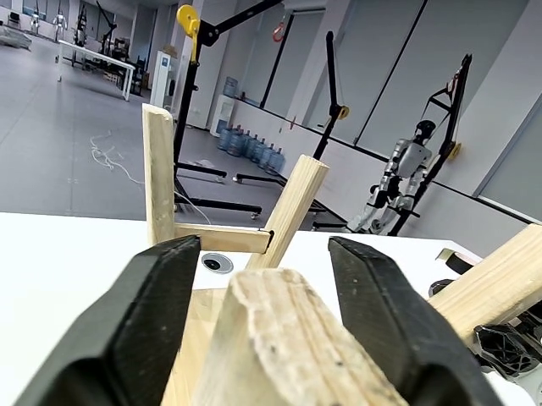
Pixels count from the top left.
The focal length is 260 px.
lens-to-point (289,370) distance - 5 cm
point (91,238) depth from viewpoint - 39 cm
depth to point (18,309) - 26 cm
